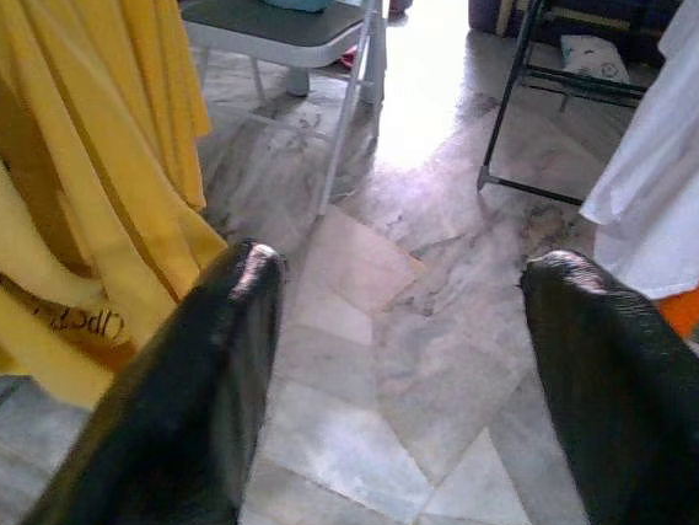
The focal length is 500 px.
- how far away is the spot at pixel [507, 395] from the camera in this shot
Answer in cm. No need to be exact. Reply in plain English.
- The spot at pixel [507, 395] sits 90 cm from the camera.
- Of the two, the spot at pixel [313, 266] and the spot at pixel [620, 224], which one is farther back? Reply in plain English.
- Between the spot at pixel [620, 224] and the spot at pixel [313, 266], the one that lies farther from the camera is the spot at pixel [313, 266].
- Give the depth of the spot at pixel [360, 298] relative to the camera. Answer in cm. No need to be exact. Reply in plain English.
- The spot at pixel [360, 298] sits 104 cm from the camera.
